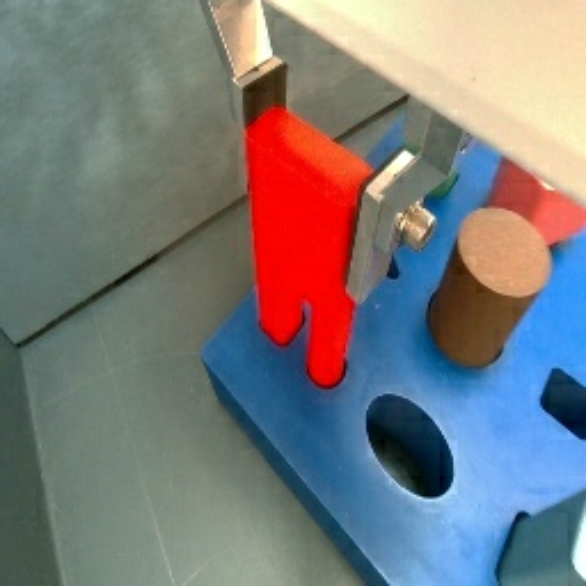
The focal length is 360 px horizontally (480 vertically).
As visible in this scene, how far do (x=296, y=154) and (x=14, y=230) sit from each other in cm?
24.1

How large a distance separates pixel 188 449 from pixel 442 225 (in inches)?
7.79

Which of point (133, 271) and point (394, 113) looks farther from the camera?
point (394, 113)

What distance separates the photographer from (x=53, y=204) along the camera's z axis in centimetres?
26.5

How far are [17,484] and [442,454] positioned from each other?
23.8 centimetres

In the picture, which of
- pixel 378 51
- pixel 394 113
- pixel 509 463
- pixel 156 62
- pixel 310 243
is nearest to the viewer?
pixel 378 51

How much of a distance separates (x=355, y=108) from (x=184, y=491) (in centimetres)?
29.3

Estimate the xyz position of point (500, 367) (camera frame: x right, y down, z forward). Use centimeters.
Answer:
(11.4, 2.9, 18.9)

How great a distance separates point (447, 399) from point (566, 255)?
0.372 ft

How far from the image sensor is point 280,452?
0.177 meters

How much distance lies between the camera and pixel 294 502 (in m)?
0.211

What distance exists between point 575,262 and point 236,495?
231 millimetres

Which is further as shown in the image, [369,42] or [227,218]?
[227,218]

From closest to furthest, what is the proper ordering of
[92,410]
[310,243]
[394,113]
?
[310,243] → [92,410] → [394,113]

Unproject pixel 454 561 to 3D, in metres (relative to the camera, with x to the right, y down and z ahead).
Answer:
(0.072, 0.085, 0.152)

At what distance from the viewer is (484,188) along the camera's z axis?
24.7 centimetres

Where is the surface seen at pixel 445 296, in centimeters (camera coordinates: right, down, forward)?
(8.0, 0.0, 17.9)

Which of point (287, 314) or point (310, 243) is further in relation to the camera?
point (287, 314)

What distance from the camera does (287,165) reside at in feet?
0.407

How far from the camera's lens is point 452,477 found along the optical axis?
0.551 ft

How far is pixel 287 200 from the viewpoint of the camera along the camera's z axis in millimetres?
130

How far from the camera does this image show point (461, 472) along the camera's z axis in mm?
167

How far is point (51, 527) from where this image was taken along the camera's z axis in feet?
0.694
